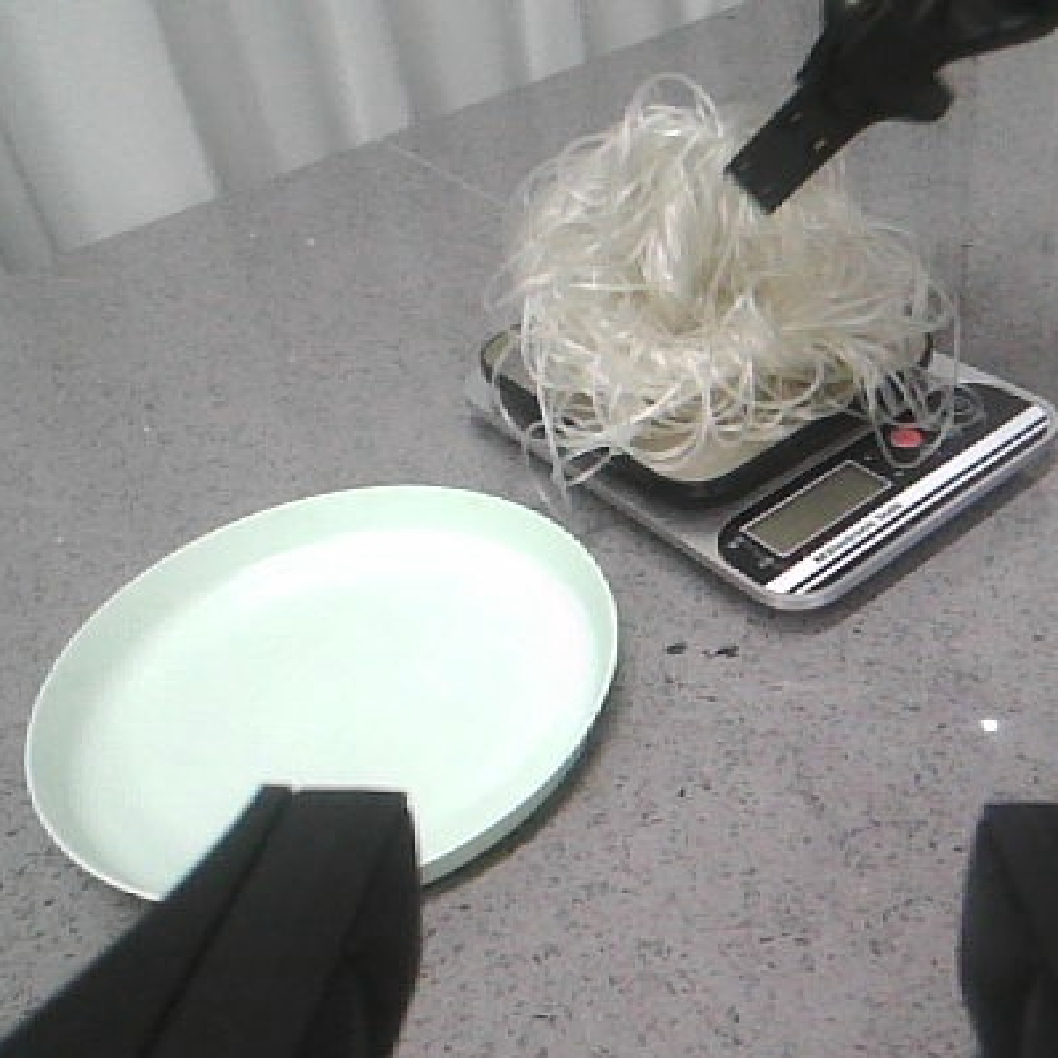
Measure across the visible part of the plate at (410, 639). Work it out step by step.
Actual size ≈ 18.3 cm
Opposite edges: (35, 706), (613, 672)
Size in the image = √((613 − 35)² + (706 − 672)²) = 579 px
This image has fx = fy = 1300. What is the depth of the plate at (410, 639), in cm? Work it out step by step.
Distance from the camera = focal length × actual size / size in the image = 1300 × 18.3 / 579 = 41.1 cm
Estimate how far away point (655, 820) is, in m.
0.380
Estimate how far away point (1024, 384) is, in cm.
53.5
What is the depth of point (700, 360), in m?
0.453
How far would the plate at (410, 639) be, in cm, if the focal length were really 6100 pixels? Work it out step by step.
Distance from the camera = focal length × actual size / size in the image = 6100 × 18.3 / 579 = 192.8 cm
